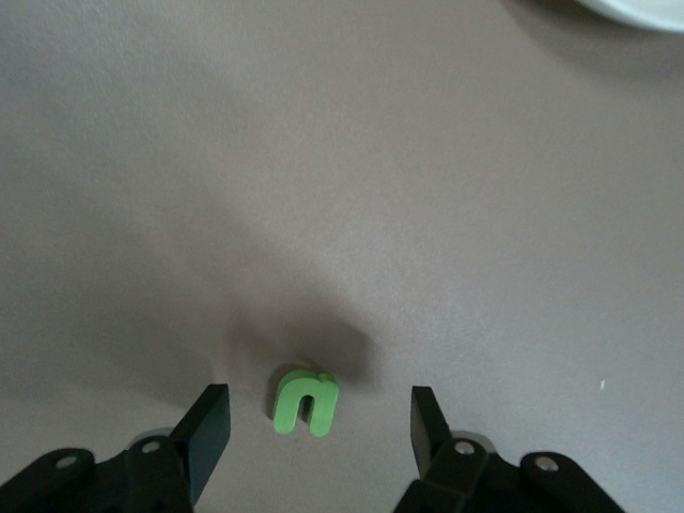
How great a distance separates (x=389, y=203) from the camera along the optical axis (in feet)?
0.540

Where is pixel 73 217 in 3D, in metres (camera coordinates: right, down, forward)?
(-0.093, -0.015, 0.140)

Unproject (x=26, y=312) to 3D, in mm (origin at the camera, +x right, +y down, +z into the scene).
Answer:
(-109, 18, 140)

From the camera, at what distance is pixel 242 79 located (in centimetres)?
14.5

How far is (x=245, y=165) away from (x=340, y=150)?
0.036 metres

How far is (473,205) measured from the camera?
173 mm

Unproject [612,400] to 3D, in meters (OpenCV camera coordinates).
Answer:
(0.135, 0.070, 0.206)

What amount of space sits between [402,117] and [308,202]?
0.049m

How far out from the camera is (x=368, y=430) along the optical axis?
0.178 m

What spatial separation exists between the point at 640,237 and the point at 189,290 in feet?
0.666

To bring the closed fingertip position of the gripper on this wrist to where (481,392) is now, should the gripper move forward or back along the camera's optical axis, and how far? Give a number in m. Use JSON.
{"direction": "forward", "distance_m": 0.024}

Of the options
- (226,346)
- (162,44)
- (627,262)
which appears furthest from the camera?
(627,262)

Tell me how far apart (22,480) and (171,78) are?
0.403 feet

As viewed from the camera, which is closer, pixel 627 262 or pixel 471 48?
pixel 471 48

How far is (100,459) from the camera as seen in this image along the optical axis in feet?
0.505

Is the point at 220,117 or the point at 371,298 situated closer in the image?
the point at 220,117

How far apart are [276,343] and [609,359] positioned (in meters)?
0.163

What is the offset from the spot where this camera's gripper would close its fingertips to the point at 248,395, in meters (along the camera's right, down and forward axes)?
(-0.028, -0.009, -0.001)

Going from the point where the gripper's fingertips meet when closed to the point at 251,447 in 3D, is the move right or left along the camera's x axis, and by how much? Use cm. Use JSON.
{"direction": "left", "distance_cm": 2.8}

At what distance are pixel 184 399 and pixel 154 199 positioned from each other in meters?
0.076

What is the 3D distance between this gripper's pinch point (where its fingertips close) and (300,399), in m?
0.011

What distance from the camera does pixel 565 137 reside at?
0.177 m

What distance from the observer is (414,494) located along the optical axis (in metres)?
0.086

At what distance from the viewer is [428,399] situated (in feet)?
0.468

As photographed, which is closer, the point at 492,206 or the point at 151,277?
the point at 151,277

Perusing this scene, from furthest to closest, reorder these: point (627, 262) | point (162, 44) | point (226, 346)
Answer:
1. point (627, 262)
2. point (226, 346)
3. point (162, 44)

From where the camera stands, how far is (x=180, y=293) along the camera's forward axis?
15.2cm
